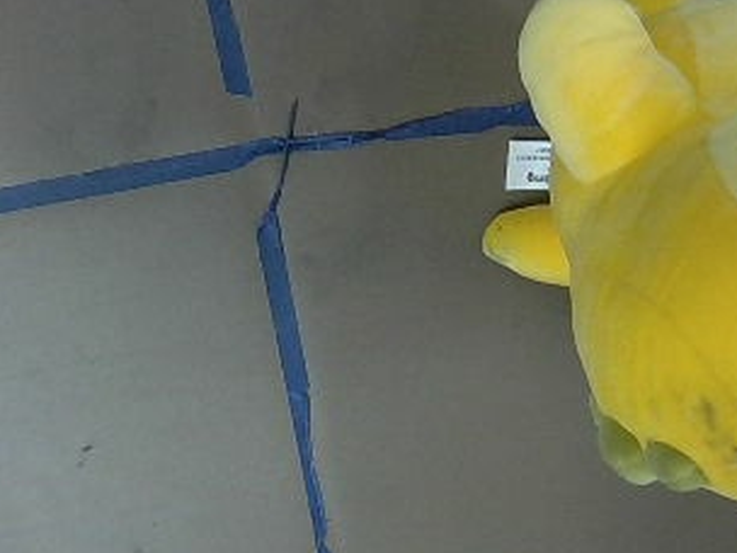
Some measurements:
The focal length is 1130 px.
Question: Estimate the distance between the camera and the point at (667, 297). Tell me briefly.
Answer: Somewhere near 10.8 inches.

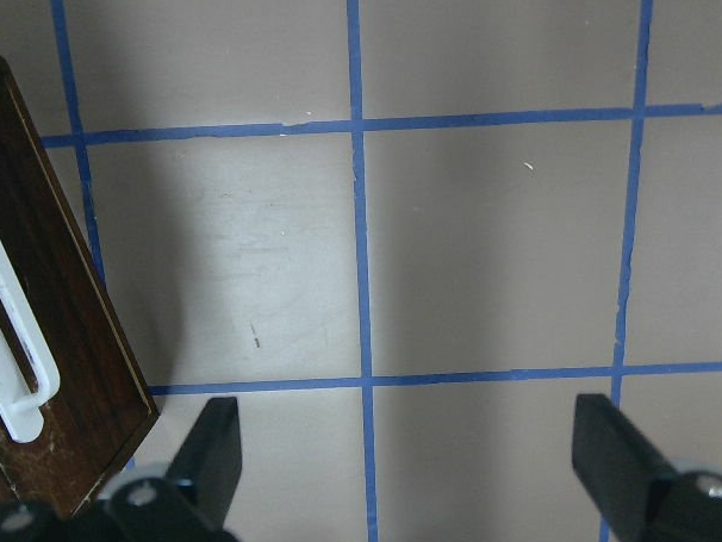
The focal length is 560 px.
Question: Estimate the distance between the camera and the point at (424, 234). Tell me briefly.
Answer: Somewhere near 19.6 inches.

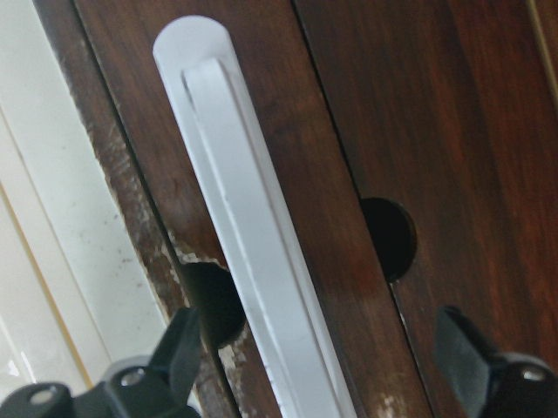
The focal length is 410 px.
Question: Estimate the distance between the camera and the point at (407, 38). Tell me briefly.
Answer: Somewhere near 6.7 inches.

